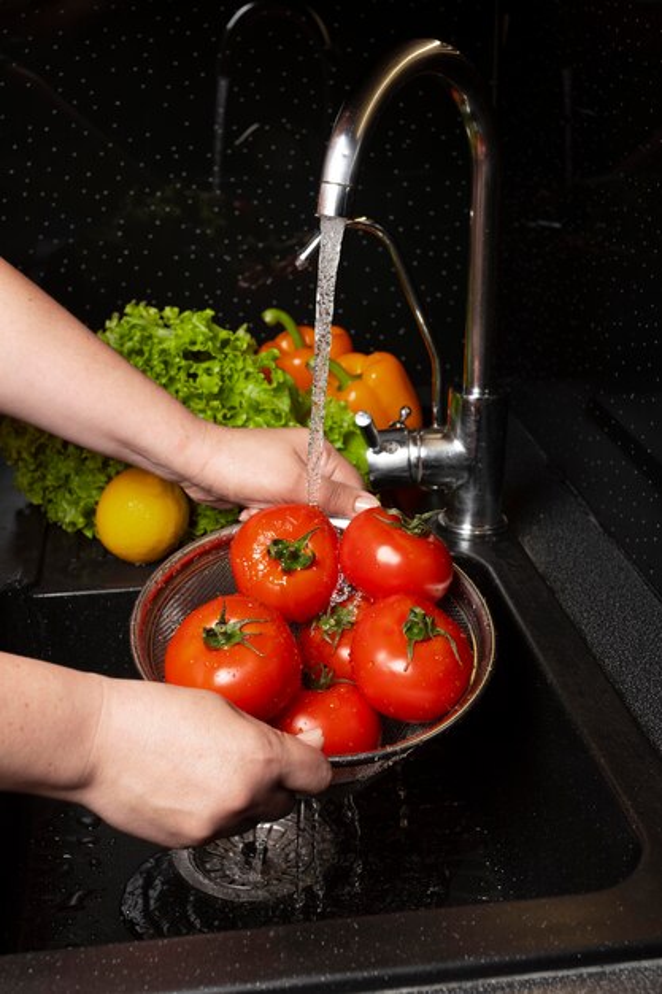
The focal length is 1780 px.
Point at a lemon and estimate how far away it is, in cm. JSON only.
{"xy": [142, 516], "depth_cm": 119.9}
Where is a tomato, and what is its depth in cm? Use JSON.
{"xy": [237, 654], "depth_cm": 98.3}
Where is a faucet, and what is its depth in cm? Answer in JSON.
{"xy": [470, 405], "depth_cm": 119.8}
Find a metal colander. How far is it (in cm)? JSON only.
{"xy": [216, 581], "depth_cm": 111.5}
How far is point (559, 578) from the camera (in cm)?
118.2
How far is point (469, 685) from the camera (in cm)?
102.0
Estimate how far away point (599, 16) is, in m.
1.192
